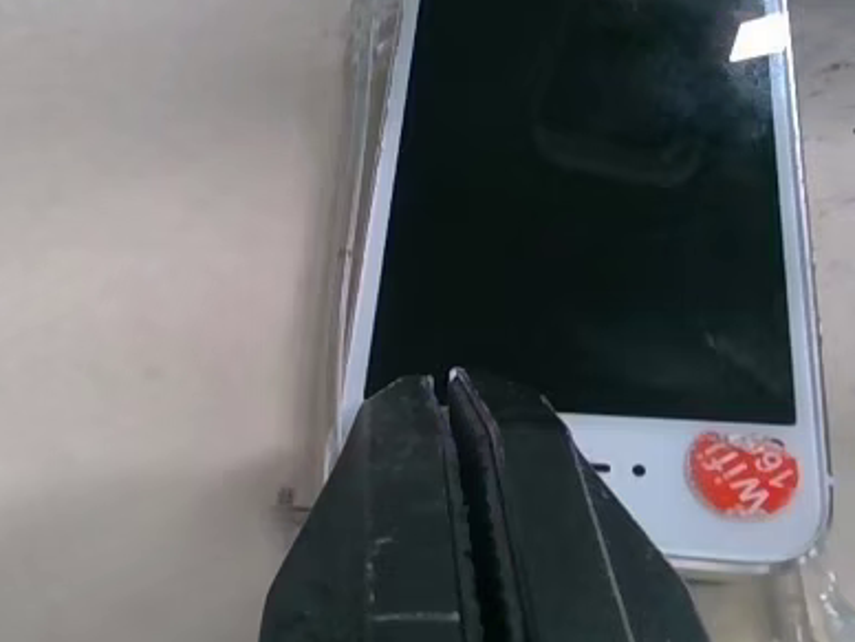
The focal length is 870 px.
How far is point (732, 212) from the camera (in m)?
0.113
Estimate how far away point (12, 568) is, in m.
0.109
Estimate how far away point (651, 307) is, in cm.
11.0
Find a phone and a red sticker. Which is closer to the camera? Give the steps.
Phone: pixel (587, 232), depth ~ 11.8 cm
Red sticker: pixel (743, 475), depth ~ 9.7 cm
Depths: 9.7 < 11.8
Answer: red sticker
